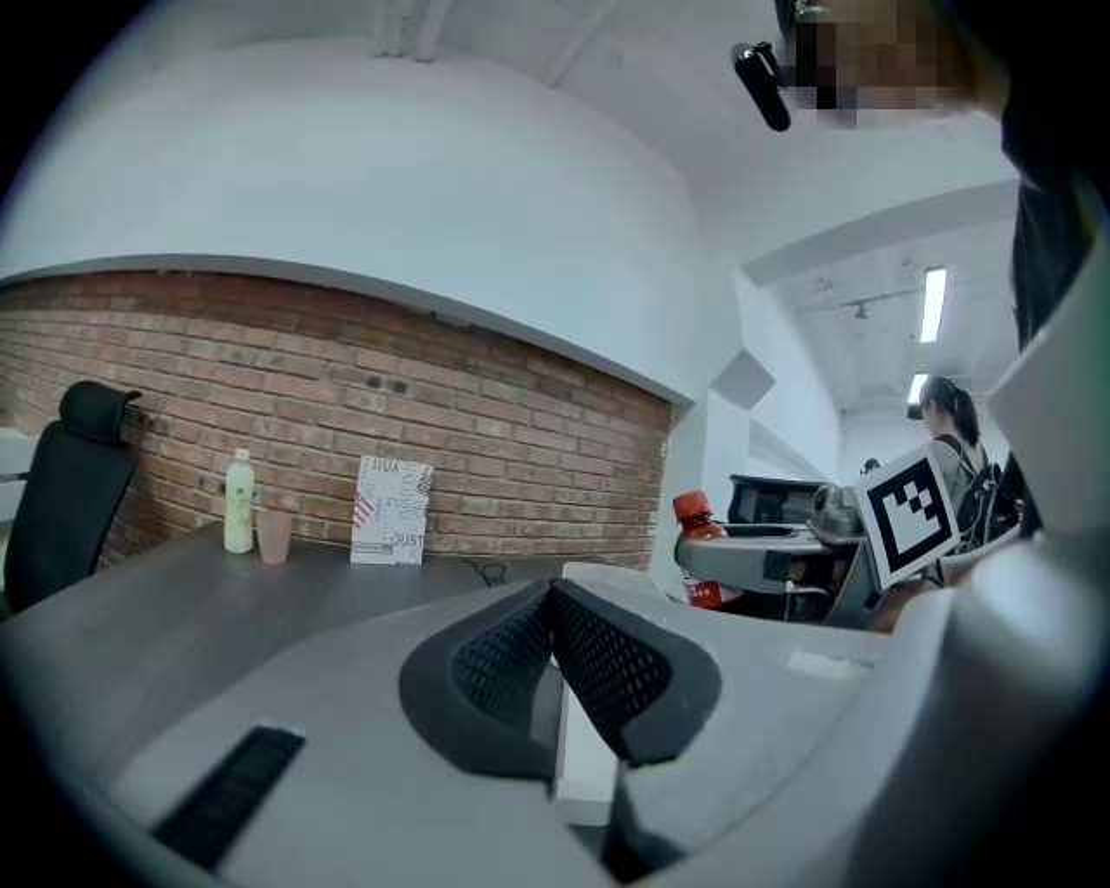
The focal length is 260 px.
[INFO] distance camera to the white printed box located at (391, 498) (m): 0.561
